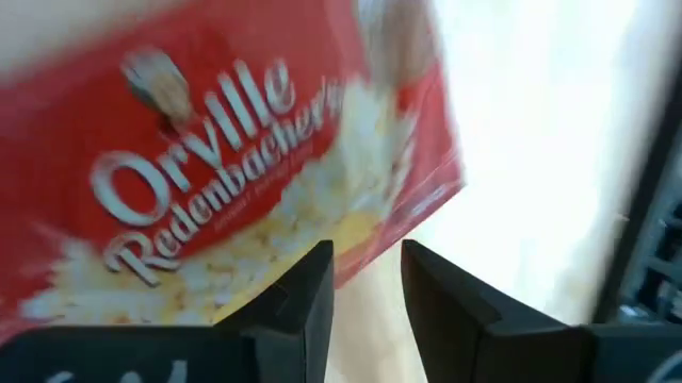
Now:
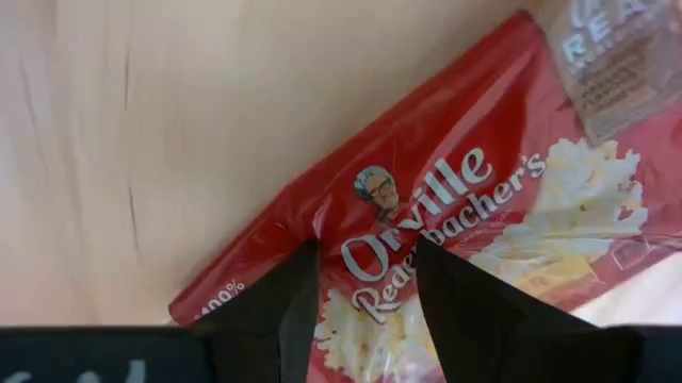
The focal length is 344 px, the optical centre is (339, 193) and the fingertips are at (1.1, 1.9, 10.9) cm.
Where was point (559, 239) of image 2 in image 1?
[349, 194]
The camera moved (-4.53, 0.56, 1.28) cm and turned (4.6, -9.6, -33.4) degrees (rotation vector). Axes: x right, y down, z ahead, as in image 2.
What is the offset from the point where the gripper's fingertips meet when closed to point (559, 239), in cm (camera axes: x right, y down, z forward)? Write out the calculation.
Same point in image 1: (349, 194)
Lens distortion: small
Corrected for the turn = (349, 194) rotated by (-4.6, 9.6, 33.4) degrees = (394, 243)
Disparity in x = 394 - 559 = -165 px
Pixels from centre = 394 - 339 = 55 px
Depth = (focal length · move right - pixels from centre · move ahead) / disparity = (344 · (-4.53) - 55 · 1.28) / (-165) = (-1558.32 - 70.4) / (-165) = -1628.72 / (-165) = 9.9 cm
Right of the camera = (x - centre x) · depth / focal length = (559 - 339) · 9.9 / 344 = 6.3 cm
Down from the camera = (y - centre y) · depth / focal length = (239 - 193) · 9.9 / 344 = 1.3 cm
From the fingertips = (right, down, depth) - fingertips = (6.3, 1.3, 9.9) - (1.1, 1.9, 10.9) = (5.2, -0.6, -1.0) cm
Between the fingers? no
